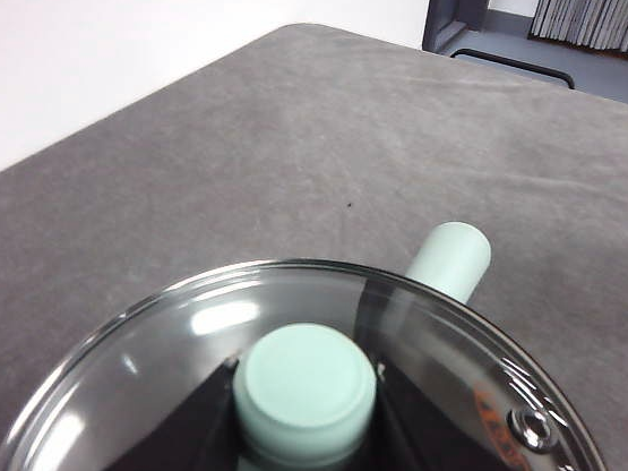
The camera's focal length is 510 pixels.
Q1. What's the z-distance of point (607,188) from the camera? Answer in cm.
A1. I'd say 49.9 cm.

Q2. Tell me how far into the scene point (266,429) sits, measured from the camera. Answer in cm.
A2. Point (266,429) sits about 9.4 cm away.

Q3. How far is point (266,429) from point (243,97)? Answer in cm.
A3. Looks like 54.6 cm.

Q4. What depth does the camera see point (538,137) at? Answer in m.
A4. 0.565 m.

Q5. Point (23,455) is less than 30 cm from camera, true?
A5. Yes

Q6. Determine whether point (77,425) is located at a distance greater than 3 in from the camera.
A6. Yes

